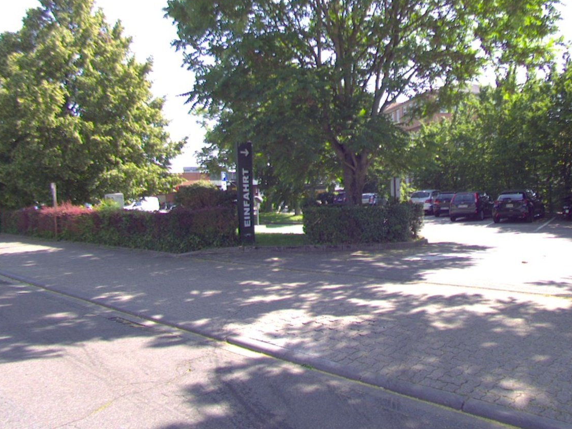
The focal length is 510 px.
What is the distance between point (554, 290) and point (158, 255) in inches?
394

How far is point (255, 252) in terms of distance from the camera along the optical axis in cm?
1324

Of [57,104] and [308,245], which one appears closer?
[308,245]

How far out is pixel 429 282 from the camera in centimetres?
816

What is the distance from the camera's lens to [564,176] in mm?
23397

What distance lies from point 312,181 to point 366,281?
7200mm

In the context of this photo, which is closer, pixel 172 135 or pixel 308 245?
pixel 308 245

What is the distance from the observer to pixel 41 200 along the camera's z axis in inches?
879

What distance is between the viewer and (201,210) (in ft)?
46.6

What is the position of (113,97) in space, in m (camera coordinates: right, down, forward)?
(-7.46, -5.00, 23.29)

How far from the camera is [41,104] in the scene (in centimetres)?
2067

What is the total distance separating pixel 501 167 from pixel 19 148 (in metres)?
23.8

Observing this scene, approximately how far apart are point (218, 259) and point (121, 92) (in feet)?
45.4

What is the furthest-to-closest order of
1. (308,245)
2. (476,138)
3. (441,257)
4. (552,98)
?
(476,138), (552,98), (308,245), (441,257)

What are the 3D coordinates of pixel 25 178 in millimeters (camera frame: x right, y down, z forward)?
(-10774, -1468, 22693)

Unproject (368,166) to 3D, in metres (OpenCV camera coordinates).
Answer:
(2.57, -1.47, 15.79)

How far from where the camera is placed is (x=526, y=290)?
702 centimetres

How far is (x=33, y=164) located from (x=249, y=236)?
41.2 ft

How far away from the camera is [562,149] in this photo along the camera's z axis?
72.8ft

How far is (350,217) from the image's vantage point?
44.3ft

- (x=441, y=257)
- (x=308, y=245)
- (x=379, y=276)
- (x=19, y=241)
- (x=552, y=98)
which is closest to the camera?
(x=379, y=276)

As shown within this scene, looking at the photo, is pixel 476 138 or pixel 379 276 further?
pixel 476 138

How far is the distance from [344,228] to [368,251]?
2.88 feet
